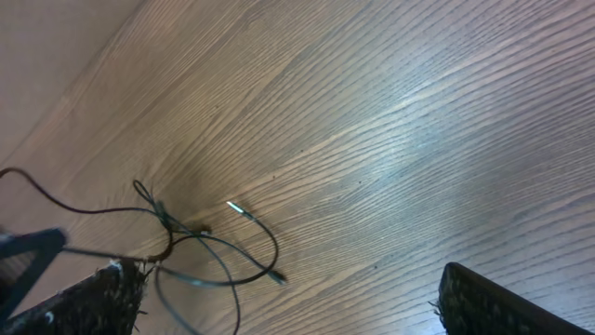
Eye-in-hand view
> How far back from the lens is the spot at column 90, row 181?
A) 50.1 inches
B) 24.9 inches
B
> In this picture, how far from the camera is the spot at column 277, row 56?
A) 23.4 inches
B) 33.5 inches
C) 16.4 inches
C
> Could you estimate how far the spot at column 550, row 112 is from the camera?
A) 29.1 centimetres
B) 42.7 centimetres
A
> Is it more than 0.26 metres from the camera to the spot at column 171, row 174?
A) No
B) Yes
B
